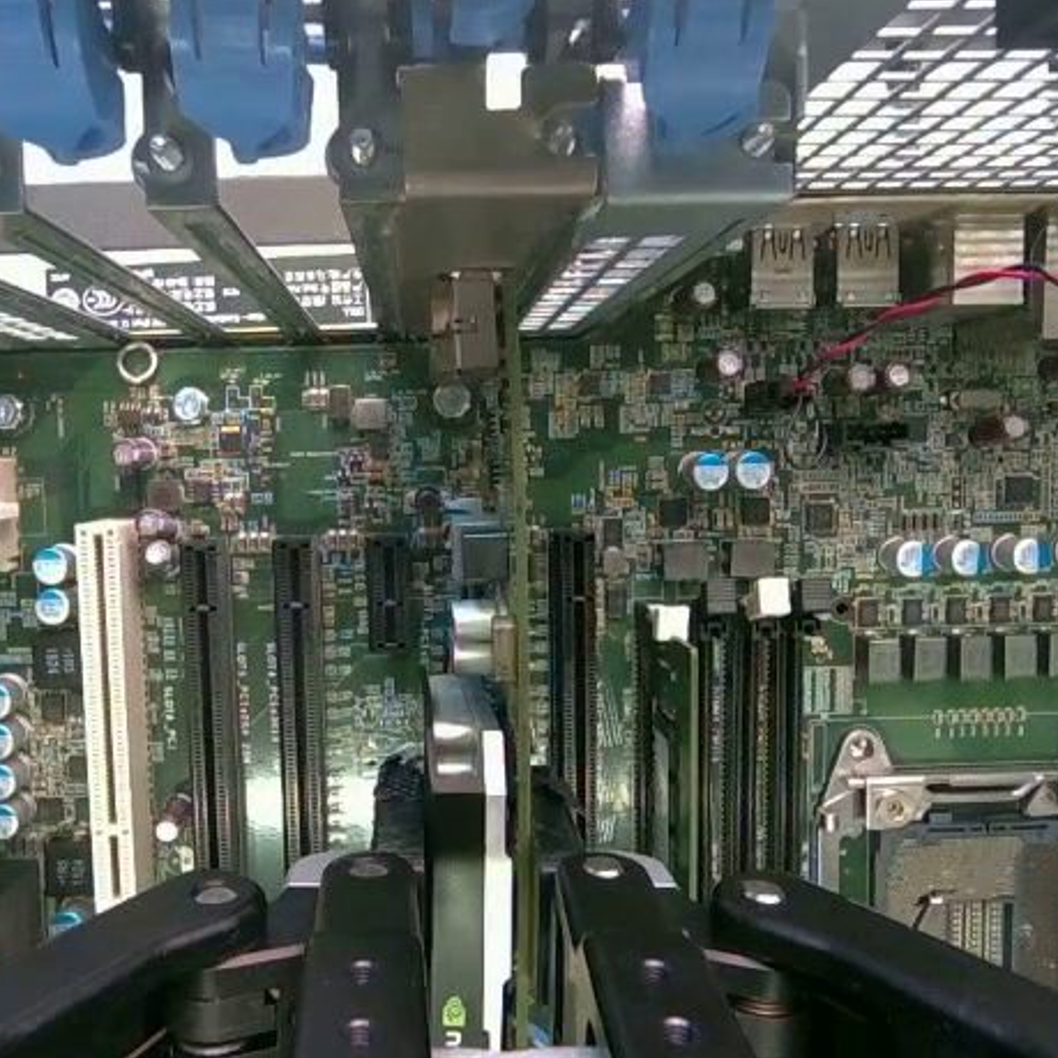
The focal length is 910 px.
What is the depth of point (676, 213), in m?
0.098
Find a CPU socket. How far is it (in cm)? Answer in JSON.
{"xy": [978, 877], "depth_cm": 20.8}
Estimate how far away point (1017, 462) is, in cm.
20.4
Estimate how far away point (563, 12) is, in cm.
8.8
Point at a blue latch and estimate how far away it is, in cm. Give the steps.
Pixel: (240, 35)
Edges: (174, 61), (305, 51)
Size in pixels = sqrt((305 - 174)**2 + (61 - 51)**2) = 131 px
Physical size ~ 1.2 cm
Distance = focal length * physical size / size in pixels = 910 * 1.2 / 131 = 8.3 cm
